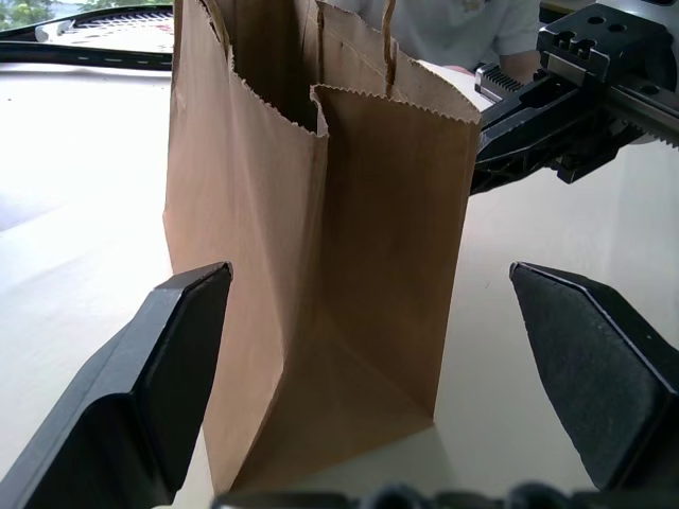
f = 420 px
Q: For this image, determine the depth of the point at column 472, row 62.
A: Estimated at 33.9 inches.
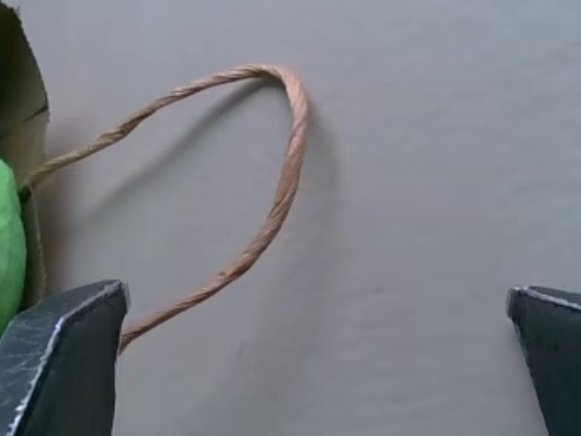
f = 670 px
Q: For this image, determine the depth of the point at column 470, row 268.
A: Estimated at 4.6 inches.
